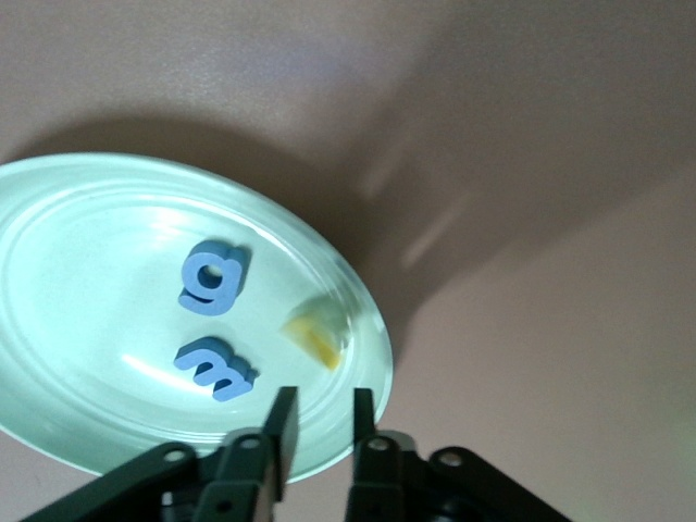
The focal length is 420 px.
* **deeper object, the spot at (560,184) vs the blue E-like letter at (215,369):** the blue E-like letter at (215,369)
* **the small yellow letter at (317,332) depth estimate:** 0.193 metres
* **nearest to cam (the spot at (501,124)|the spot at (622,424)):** the spot at (501,124)
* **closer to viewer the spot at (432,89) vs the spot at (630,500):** the spot at (432,89)
